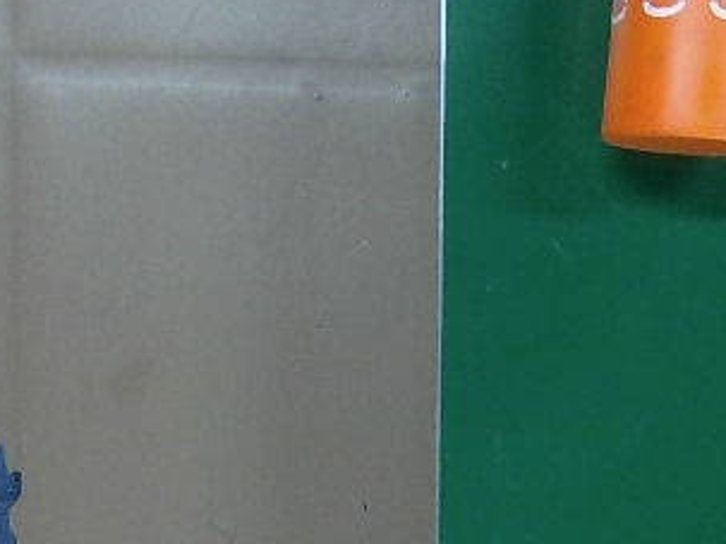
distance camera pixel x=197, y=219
About 40.4 cm
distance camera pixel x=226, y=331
About 40.4 cm
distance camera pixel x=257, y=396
About 40.3 cm
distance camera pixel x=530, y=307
About 32.0 cm
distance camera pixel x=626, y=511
About 32.0 cm
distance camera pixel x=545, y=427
About 32.1 cm
